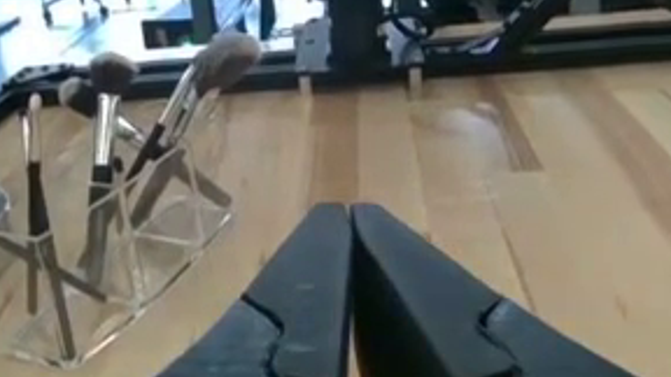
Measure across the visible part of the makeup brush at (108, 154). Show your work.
Physical span ≈ 13.6 cm
Edges: (103, 271), (113, 52)
Apparent span = √((113 - 103)² + (271 - 52)²) = 219 px
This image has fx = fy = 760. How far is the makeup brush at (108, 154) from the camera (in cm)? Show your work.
Depth = focal length × physical span / apparent span = 760 × 13.6 / 219 = 47.2 cm
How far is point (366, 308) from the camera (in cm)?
8.8
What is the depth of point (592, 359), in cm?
6.4
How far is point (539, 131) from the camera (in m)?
0.604
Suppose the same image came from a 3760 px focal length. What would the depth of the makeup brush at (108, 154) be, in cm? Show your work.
Depth = focal length × physical span / apparent span = 3760 × 13.6 / 219 = 233.5 cm
